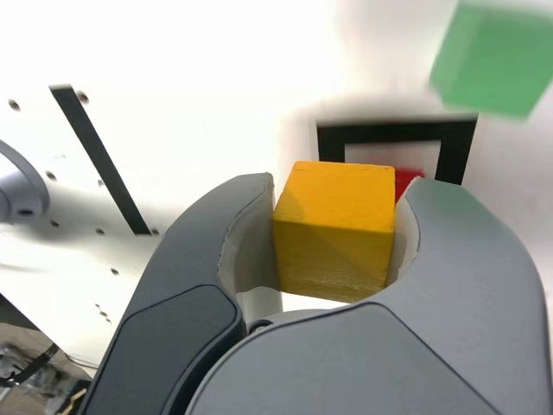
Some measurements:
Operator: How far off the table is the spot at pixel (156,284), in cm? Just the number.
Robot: 16.7
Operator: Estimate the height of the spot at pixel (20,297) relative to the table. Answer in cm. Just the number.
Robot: 0.0
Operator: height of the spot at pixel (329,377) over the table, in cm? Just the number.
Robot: 18.5
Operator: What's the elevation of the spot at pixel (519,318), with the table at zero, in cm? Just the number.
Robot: 17.0
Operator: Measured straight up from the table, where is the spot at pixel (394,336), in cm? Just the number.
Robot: 17.6
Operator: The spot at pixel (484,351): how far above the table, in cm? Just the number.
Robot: 17.7
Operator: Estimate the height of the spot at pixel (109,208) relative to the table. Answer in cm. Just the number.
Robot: 0.0
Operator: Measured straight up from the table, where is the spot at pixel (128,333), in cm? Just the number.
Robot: 18.0
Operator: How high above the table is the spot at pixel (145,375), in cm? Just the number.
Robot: 18.7
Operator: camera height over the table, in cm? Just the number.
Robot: 20.8
